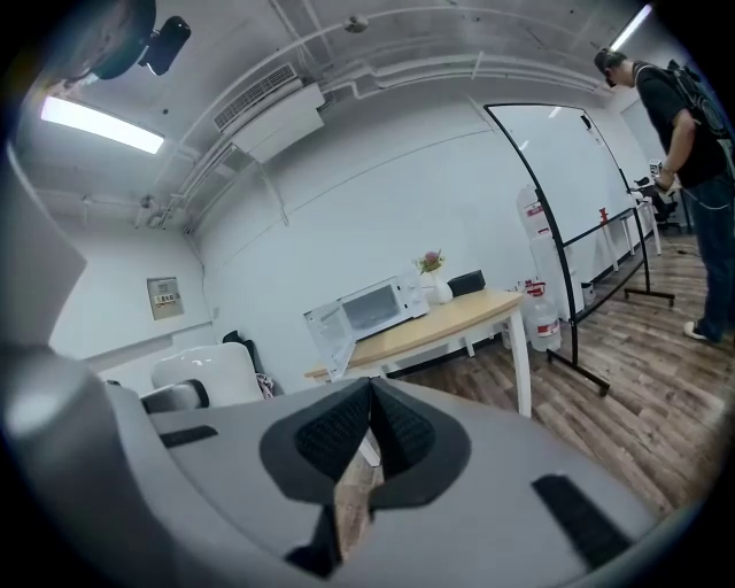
In camera coordinates, the microwave near column 378, row 309 has a depth of 96 centimetres.
Looking through the camera, the spot at pixel column 511, row 268 is about 145 centimetres away.
Checking the spot at pixel column 477, row 218 against the spot at pixel column 388, row 332, the farther from the camera turns out to be the spot at pixel column 477, row 218.
